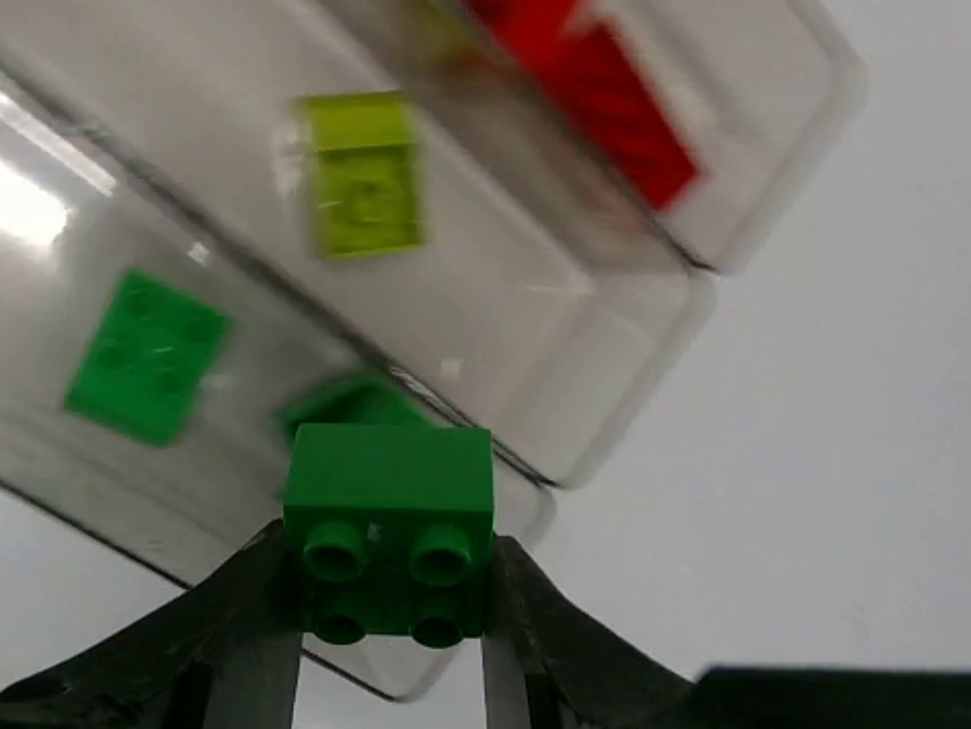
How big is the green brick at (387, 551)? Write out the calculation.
True size: about 3.6 cm
Edges: (384, 633), (392, 426)
Apparent size = sqrt((392 - 384)^2 + (633 - 426)^2) = 207 px
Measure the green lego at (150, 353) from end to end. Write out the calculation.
True size: about 4.2 cm
Edges: (116, 427), (180, 291)
Apparent size = sqrt((180 - 116)^2 + (427 - 291)^2) = 150 px
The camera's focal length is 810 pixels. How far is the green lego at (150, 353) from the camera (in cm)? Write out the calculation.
Depth = focal length * true size / apparent size = 810 * 4.2 / 150 = 22.7 cm
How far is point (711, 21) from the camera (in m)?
0.292
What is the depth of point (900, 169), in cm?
33.8
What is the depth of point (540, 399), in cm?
30.0
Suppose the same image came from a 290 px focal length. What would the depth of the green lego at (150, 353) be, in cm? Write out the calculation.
Depth = focal length * true size / apparent size = 290 * 4.2 / 150 = 8.1 cm
